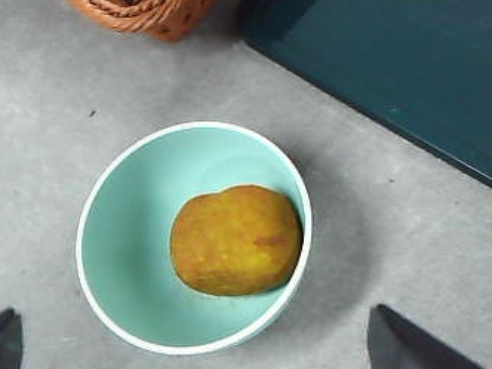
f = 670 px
> If I'm looking through this camera, how far away is the yellow-brown fruit @ (x=237, y=239)? Tell me briefly.
Estimated at 0.320m.
> Robot, how far are your fingertips from the bowl @ (x=116, y=245)? Tell me briefly.
Roughly 0.238m.
> To get my fingers lined up with the yellow-brown fruit @ (x=237, y=239), which way and how far do I move sideways? Tell me briefly.
0.020m to the right, more or less.
